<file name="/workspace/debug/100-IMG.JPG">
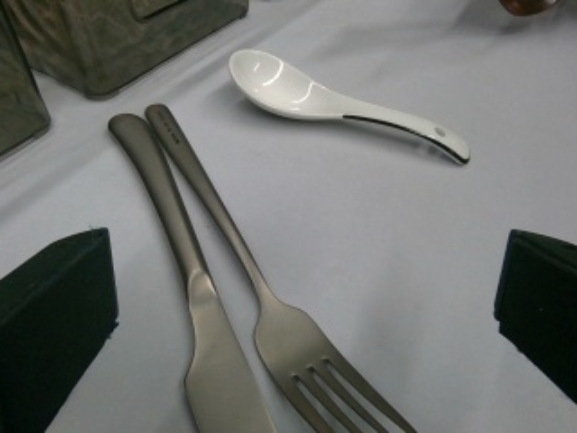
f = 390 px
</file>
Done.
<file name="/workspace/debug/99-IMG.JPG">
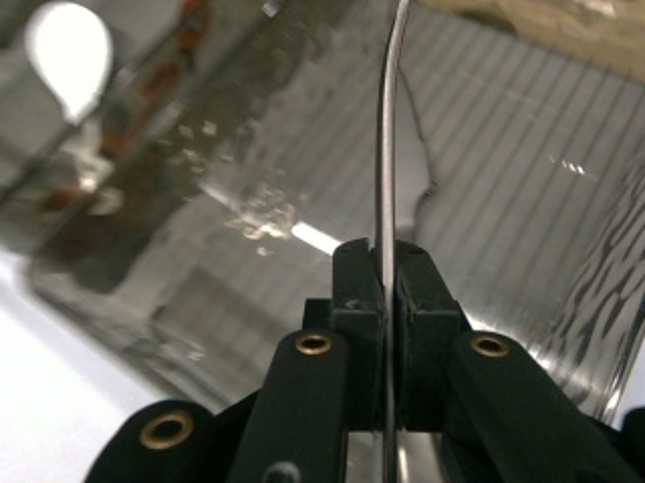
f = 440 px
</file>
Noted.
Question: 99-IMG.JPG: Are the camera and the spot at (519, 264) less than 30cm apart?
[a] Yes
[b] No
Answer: a

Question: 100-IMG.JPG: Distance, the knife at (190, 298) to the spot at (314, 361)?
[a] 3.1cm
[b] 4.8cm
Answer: b

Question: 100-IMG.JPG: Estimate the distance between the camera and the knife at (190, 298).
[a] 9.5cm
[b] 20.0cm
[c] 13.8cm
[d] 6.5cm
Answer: c

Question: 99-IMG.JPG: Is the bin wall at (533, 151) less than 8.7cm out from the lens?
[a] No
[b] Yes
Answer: a

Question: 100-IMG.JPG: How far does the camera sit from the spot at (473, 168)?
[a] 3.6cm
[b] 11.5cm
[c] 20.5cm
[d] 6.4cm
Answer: c

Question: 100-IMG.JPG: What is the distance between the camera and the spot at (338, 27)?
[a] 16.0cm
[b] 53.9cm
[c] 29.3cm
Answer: c

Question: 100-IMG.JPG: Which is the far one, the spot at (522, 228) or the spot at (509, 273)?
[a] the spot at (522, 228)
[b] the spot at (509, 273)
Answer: a

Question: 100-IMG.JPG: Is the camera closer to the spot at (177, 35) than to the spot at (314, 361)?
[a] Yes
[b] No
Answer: b

